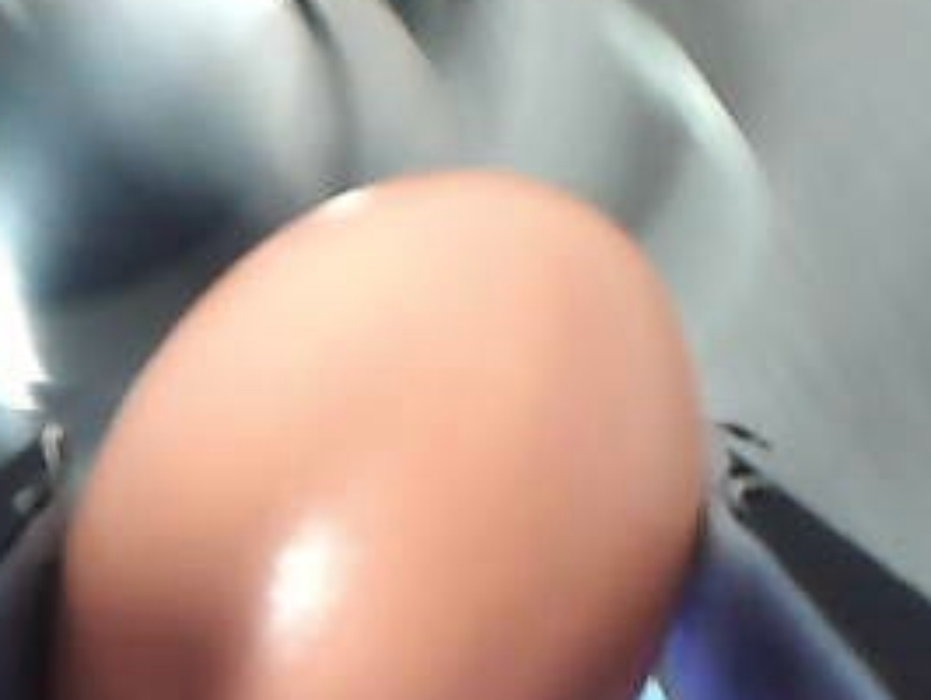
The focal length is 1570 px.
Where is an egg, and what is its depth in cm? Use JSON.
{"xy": [383, 537], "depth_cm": 9.6}
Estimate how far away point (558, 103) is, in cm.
29.4
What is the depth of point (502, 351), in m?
0.103
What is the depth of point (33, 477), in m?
0.117
